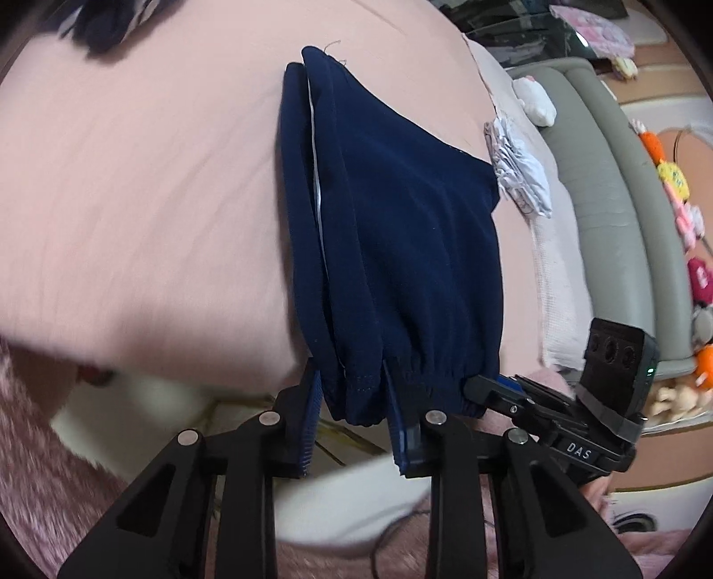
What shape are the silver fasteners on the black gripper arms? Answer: Round, like small discs
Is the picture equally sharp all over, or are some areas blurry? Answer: The middle is fairly sharp, but the outer areas, such as the toys at the right, look blurrier.
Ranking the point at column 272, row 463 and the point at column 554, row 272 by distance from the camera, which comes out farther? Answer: the point at column 554, row 272
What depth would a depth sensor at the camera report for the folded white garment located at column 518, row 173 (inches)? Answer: 15.5 inches
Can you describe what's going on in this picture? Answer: A black two-jawed gripper is at the lower edge of a navy blue piece of clothing lying on a pale pink surface, with a grey-green sofa and colourful soft toys off to the right.
